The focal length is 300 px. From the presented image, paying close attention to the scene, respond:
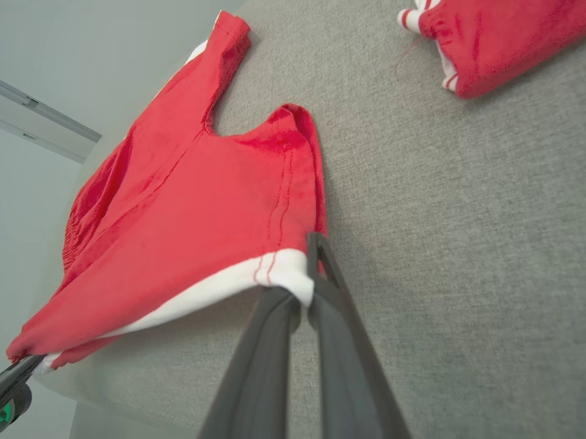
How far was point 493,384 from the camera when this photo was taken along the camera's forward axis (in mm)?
106

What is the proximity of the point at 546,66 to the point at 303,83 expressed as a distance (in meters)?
0.133

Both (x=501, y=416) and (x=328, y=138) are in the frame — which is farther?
(x=328, y=138)

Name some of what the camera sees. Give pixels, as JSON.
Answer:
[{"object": "shorts", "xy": [195, 207]}]

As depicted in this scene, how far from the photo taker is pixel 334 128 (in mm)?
172

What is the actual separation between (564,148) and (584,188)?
16 millimetres

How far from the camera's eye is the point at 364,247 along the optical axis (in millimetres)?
145

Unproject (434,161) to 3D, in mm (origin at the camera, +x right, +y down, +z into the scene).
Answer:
(63, -26, 132)

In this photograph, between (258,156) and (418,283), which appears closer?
(418,283)

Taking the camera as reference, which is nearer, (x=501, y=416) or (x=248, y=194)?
(x=501, y=416)

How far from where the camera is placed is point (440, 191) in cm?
12.8

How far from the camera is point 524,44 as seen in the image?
0.345 ft

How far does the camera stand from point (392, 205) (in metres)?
0.140

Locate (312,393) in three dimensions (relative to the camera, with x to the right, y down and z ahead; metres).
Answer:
(0.010, 0.089, 0.153)

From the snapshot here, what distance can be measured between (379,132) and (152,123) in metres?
0.263

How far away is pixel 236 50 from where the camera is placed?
267mm

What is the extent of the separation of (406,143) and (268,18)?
0.696 feet

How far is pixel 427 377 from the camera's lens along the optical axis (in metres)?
0.120
